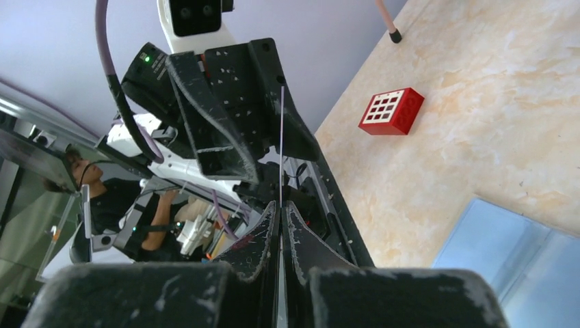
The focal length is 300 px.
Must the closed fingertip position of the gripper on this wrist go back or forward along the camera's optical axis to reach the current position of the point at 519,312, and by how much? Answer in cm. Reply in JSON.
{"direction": "forward", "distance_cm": 6.5}

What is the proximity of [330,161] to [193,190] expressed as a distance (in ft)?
1.142

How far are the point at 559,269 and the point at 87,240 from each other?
74.5cm

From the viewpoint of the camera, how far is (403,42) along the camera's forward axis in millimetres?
580

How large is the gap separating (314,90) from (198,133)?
596 millimetres

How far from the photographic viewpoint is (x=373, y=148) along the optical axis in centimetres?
50.4

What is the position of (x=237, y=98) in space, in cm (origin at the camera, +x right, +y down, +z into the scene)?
(-4.3, -5.5, 24.1)

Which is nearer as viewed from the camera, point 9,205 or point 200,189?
point 200,189

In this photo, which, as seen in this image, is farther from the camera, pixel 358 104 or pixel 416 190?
pixel 358 104

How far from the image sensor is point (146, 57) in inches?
11.32

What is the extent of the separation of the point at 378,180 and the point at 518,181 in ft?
0.644

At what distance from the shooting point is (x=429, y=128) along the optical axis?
0.403 meters

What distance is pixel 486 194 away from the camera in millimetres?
287

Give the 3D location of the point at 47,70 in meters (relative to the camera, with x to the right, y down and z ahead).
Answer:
(-0.539, -0.213, 0.649)

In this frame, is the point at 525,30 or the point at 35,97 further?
the point at 35,97

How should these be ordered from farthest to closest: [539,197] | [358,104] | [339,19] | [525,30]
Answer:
[339,19]
[358,104]
[525,30]
[539,197]

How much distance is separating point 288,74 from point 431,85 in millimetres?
396

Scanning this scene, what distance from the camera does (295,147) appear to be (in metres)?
0.217

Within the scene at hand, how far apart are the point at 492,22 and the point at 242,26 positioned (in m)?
0.505

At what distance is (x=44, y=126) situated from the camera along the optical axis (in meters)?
0.686

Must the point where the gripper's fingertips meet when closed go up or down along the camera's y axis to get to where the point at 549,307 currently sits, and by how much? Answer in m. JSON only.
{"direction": "down", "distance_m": 0.077}

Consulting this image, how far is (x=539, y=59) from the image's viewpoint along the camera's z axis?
0.306 m

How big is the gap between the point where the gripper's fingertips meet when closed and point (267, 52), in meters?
0.149

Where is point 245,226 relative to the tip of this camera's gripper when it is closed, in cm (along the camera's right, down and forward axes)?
(-11.4, 13.8, 62.8)

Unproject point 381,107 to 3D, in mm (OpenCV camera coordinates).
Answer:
(146, -94, 475)

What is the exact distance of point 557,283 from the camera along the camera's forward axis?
7.99 inches

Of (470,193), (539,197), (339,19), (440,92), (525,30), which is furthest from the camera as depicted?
(339,19)
